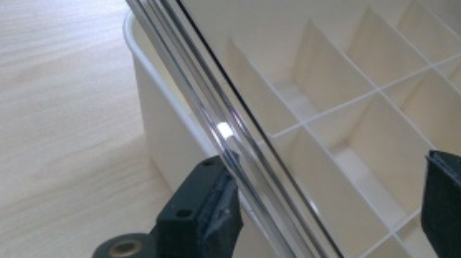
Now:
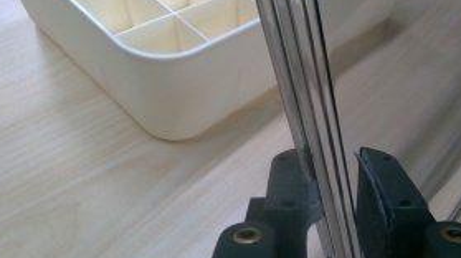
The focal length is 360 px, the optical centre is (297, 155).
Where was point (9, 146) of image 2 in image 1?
out of view
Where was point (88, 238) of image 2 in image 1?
out of view
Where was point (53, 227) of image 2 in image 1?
out of view
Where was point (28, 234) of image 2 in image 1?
out of view
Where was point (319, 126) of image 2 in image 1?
moved
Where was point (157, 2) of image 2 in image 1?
[362, 200]
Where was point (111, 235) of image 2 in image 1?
out of view
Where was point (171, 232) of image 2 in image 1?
out of view
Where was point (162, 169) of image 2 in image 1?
out of view
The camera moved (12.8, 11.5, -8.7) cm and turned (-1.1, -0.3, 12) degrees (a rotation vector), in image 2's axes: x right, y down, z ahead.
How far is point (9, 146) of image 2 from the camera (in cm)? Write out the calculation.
Same point in image 1: out of view, so can't triangulate
Estimated depth ≈ 21.5 cm
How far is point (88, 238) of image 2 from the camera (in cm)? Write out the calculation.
Same point in image 1: out of view, so can't triangulate
Estimated depth ≈ 19.3 cm
